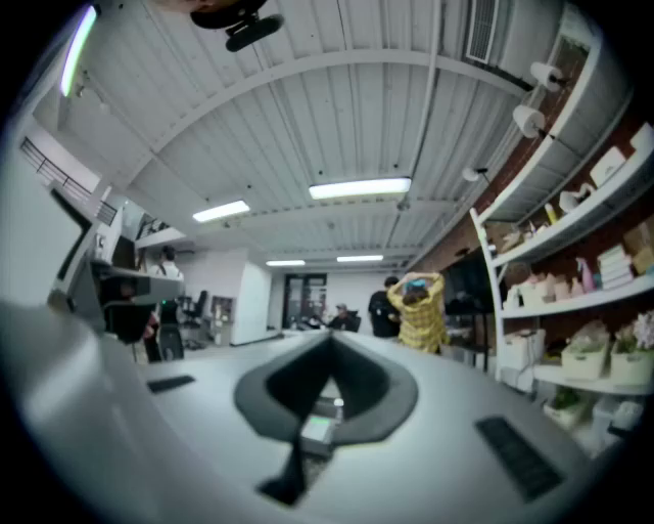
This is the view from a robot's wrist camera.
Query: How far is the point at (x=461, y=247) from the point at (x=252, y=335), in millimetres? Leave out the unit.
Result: 5431
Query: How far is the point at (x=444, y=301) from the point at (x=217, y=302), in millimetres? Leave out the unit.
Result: 5141
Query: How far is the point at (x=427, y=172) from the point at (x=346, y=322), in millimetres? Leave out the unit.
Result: 2649
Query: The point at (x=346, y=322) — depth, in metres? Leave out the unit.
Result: 2.522
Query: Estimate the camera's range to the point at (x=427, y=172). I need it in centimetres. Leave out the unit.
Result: 175.5
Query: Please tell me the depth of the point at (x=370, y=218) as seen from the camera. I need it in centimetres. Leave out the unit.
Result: 290.6
